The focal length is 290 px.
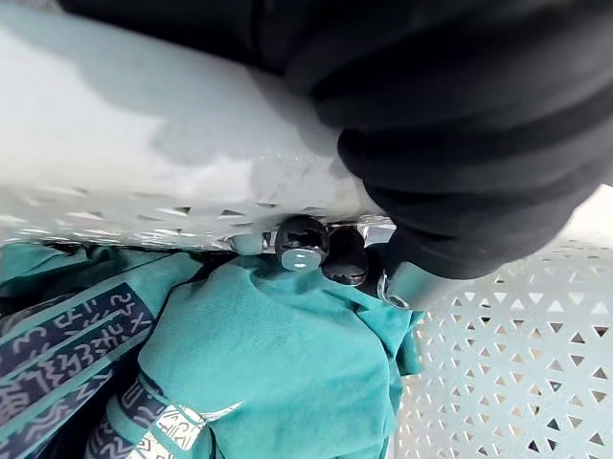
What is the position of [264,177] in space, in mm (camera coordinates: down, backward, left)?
(-14, -68, 12)

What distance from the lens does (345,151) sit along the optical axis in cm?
6.6

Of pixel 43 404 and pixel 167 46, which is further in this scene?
pixel 43 404

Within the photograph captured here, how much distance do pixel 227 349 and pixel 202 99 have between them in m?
0.095

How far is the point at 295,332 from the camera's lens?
0.433ft

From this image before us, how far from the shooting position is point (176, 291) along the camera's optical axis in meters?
0.128

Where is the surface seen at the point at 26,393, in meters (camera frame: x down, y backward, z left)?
(0.052, -0.094, 0.096)

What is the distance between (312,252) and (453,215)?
40 mm

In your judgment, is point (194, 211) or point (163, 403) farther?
point (163, 403)

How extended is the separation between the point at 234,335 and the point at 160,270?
0.046m

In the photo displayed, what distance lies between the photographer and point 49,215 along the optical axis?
8.4cm

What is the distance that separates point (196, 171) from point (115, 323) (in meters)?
0.086

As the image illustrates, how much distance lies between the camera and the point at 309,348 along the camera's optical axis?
5.44 inches

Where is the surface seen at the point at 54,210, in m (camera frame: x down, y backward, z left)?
(-0.008, -0.080, 0.073)

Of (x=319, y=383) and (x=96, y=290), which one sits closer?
(x=96, y=290)

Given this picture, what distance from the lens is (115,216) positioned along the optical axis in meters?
0.086

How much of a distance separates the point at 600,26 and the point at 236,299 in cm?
12.0

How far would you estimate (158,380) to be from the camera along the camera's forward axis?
0.111m

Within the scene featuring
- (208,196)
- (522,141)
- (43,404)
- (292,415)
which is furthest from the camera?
(292,415)

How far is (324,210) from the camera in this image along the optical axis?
0.280ft

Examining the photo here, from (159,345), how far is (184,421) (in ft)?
0.115

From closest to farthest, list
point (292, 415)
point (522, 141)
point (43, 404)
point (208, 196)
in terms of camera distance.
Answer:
point (522, 141) < point (208, 196) < point (43, 404) < point (292, 415)

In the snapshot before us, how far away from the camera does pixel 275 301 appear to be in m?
0.126
